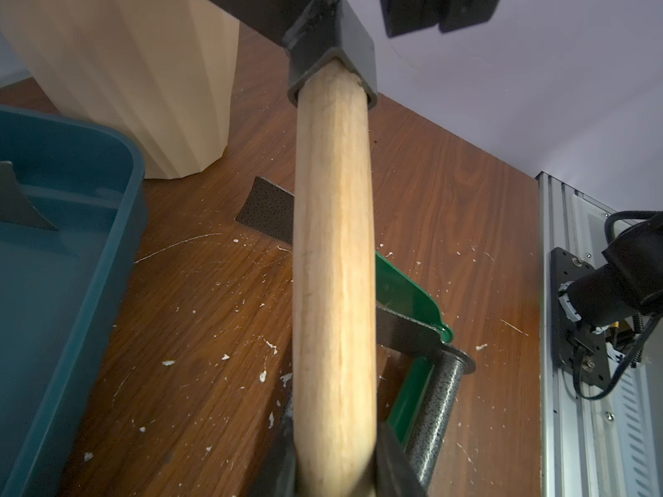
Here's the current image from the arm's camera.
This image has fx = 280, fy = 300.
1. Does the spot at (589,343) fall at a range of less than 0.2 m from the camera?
no
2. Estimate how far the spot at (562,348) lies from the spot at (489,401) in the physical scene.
0.124 m
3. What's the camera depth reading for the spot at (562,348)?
0.319 m
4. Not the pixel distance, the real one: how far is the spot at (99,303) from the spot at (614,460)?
0.484 m
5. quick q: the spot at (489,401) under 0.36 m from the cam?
yes
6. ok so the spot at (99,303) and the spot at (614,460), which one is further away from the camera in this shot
the spot at (614,460)
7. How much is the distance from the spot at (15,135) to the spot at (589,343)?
0.611 m
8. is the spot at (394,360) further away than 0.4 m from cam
no
